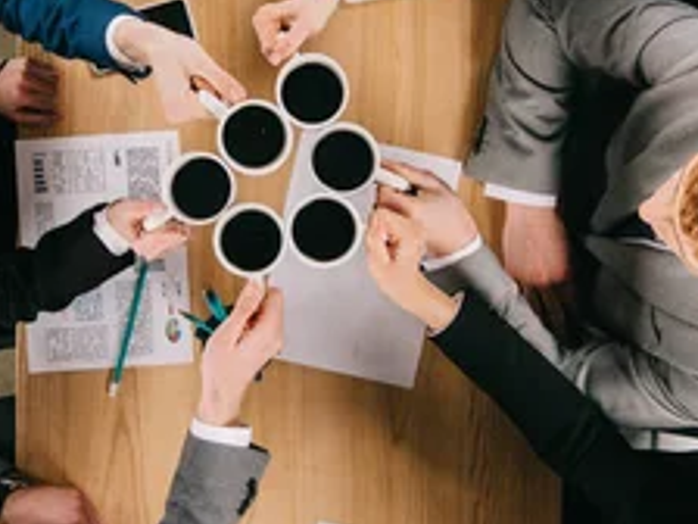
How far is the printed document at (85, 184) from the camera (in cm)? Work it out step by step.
Opposite edges: (104, 133), (104, 375)
Real size ≈ 32.9 cm
Apparent size = 375 − 133 = 242 px
Focal length ≈ 1220 px
Distance from the camera = focal length × real size / apparent size = 1220 × 32.9 / 242 = 165.9 cm
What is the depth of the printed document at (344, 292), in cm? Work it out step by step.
Opposite edges: (382, 144), (332, 373)
Real size ≈ 31.7 cm
Apparent size = √((382 − 332)² + (373 − 144)²) = 234 px
Distance from the camera = focal length × real size / apparent size = 1220 × 31.7 / 234 = 165.3 cm
